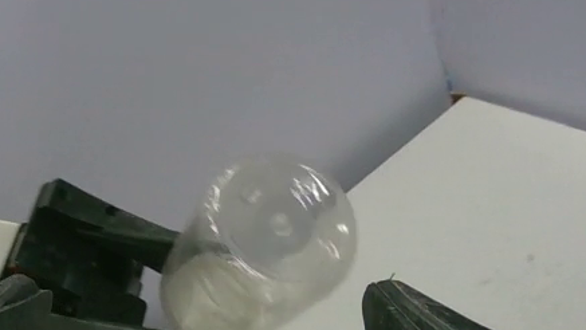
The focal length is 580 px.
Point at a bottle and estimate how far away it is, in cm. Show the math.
Location: (264, 246)
Endpoints: (192, 218), (322, 297)
Apparent size = √((322 − 192)² + (297 − 218)²) = 152 px
Actual size ≈ 6.4 cm
Distance from the camera = focal length × actual size / apparent size = 580 × 6.4 / 152 = 24.4 cm
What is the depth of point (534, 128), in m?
0.861
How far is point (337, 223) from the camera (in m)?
0.246
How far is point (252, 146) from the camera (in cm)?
87.7
